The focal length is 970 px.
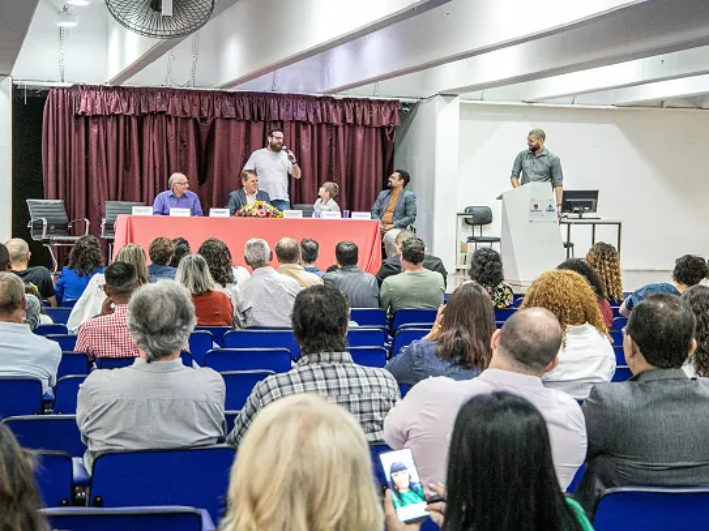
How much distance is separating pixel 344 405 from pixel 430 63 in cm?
738

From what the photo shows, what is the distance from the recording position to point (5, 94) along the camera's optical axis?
444 inches

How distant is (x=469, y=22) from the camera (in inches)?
357

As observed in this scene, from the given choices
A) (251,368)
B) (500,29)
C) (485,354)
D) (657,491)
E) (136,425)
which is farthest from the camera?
(500,29)

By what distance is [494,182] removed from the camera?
46.7 feet

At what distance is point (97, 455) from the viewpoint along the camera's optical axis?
2.63 metres

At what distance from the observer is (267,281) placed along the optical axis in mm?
5805

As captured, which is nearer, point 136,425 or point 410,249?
point 136,425

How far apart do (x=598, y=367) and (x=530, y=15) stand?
498 cm

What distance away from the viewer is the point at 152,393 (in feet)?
9.81

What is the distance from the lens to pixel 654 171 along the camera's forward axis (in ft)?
48.6

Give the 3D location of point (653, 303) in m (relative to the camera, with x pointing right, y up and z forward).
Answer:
(0.87, -0.11, 2.81)

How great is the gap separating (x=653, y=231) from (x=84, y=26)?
28.9 feet

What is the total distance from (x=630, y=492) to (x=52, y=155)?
11.1 meters

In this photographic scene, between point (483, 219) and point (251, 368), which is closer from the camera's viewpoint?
point (251, 368)

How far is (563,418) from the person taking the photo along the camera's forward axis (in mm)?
2588

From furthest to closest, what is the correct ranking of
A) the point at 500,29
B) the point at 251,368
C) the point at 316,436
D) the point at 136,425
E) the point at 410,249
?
1. the point at 500,29
2. the point at 410,249
3. the point at 251,368
4. the point at 136,425
5. the point at 316,436

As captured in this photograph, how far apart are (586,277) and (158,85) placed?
8.69 metres

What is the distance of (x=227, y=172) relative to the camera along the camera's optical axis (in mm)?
13134

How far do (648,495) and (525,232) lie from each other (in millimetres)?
8138

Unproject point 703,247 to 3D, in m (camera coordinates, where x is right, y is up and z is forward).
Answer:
(5.40, 0.28, 15.00)

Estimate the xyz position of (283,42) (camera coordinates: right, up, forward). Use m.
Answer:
(-0.69, 2.18, 9.43)

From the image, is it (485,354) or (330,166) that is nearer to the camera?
(485,354)
